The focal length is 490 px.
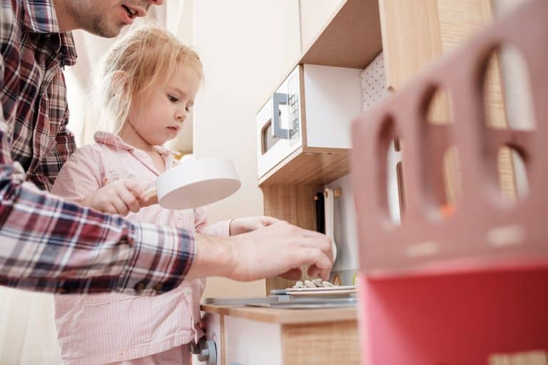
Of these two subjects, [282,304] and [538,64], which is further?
[282,304]

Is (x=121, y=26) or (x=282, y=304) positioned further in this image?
(x=121, y=26)

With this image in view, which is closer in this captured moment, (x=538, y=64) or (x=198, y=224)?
(x=538, y=64)

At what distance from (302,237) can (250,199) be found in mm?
994

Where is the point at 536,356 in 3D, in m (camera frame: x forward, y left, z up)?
(0.71, -0.38, -0.25)

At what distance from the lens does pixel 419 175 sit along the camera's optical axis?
0.34 m

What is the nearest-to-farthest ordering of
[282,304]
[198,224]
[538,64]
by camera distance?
[538,64]
[282,304]
[198,224]

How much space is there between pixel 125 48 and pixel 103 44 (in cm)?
177

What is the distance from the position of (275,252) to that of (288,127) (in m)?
0.75

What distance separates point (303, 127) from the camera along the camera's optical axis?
1.30 metres

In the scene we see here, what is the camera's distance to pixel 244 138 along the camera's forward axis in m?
1.78

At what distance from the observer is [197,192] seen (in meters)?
0.97

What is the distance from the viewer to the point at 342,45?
1.30 m

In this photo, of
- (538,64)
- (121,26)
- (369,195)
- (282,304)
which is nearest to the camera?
(538,64)

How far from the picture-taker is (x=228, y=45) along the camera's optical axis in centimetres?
187

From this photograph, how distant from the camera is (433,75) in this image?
1.10ft

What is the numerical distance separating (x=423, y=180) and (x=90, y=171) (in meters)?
0.99

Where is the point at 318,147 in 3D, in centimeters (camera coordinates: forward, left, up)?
(130, -12, 9)

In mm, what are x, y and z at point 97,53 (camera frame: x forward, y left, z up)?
(3084, 1111, 814)

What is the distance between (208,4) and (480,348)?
1.73 m

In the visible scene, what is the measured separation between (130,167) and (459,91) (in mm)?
1047

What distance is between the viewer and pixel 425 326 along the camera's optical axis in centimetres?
41

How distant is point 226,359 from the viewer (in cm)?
101
